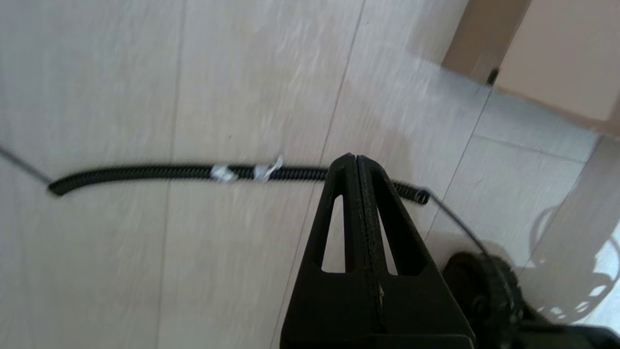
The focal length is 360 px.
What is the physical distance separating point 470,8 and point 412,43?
76mm

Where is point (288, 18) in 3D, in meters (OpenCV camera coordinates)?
(-0.026, -0.188, 0.433)

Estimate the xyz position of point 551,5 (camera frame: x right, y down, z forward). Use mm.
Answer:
(297, -208, 427)

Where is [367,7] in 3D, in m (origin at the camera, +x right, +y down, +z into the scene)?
(0.070, -0.201, 0.430)

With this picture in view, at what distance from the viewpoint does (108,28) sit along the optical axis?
1.422 ft

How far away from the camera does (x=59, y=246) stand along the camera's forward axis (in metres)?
0.558

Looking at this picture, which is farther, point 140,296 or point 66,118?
point 140,296

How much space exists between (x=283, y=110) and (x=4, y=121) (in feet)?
1.186

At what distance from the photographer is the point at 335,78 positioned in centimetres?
46.3

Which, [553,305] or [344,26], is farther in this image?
[553,305]

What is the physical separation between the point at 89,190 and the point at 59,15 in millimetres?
228

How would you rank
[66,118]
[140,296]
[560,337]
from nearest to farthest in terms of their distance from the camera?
1. [560,337]
2. [66,118]
3. [140,296]

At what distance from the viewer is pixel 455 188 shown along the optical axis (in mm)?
533

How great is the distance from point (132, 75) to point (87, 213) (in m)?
0.224

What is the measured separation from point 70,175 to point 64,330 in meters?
0.318

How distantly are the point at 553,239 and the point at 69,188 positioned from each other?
0.751 meters

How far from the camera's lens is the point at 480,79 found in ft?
1.179

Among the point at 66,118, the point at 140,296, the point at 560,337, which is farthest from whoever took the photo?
the point at 140,296

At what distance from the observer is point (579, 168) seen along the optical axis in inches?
20.66

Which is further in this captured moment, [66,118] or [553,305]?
[553,305]

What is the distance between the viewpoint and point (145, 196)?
52.4cm

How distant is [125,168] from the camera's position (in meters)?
0.497

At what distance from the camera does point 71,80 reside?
0.457 metres
